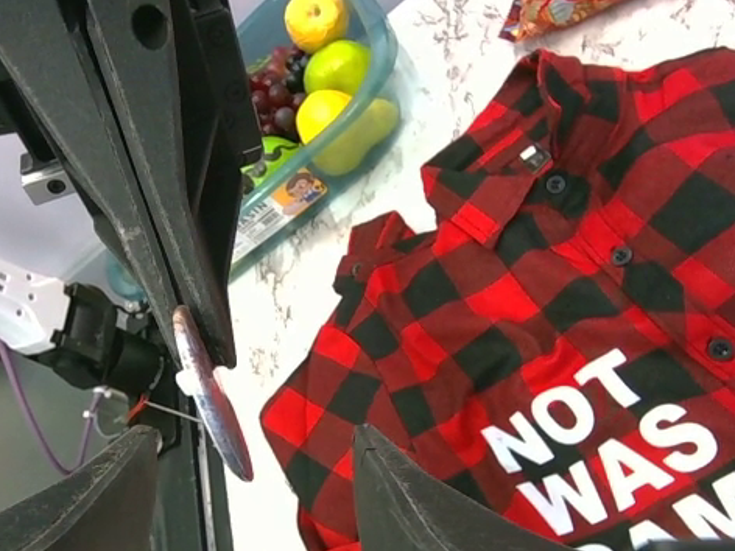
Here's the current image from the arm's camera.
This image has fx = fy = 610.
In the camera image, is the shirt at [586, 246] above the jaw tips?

Yes.

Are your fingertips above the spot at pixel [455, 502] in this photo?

Yes.

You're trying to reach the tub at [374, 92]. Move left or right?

That's right.

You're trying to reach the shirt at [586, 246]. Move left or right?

That's right.

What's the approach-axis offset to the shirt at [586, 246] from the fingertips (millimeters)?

Looks like 227 mm.

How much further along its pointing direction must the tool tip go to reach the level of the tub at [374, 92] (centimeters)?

The tub at [374, 92]: 39.4 cm.

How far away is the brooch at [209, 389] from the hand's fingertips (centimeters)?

About 2.5 cm from the brooch at [209, 389].

